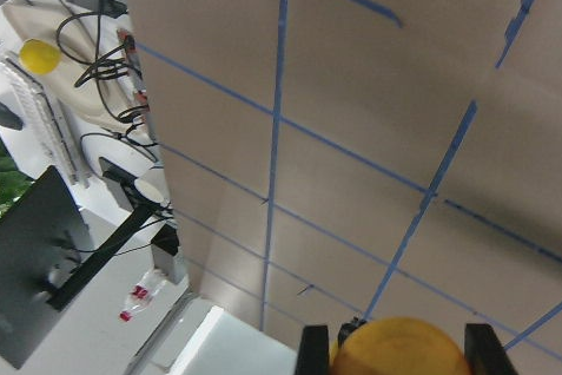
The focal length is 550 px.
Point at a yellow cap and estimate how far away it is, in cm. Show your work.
Location: (40, 57)
Edge pixels: (32, 72), (45, 42)
Span in pixels = sqrt((45 - 32)**2 + (72 - 42)**2) = 33 px
Actual span ~ 6.5 cm
Distance = focal length * actual span / span in pixels = 550 * 6.5 / 33 = 108.3 cm
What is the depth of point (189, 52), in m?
0.737
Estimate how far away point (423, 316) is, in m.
1.011
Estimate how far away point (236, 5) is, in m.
0.635
